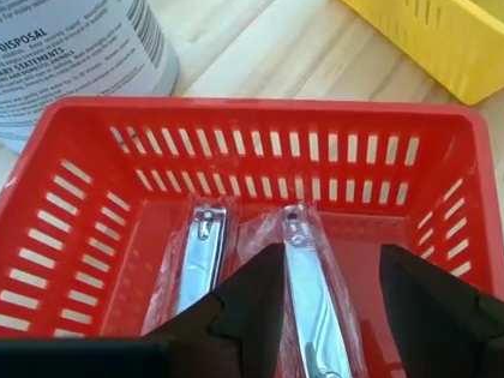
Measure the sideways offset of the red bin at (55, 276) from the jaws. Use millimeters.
left 96 mm
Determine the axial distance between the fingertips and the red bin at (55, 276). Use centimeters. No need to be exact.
2 cm
